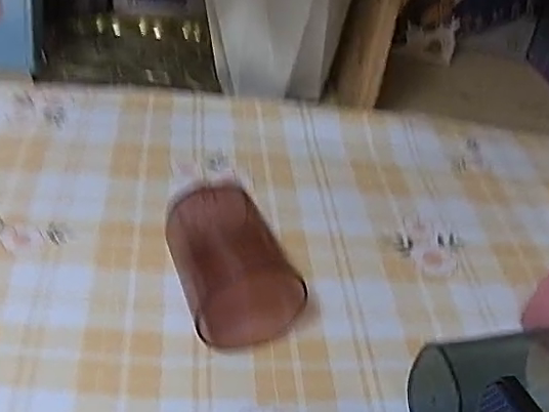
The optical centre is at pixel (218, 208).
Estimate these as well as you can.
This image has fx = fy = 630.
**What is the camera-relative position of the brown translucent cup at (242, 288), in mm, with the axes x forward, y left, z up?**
(352, -13, -47)

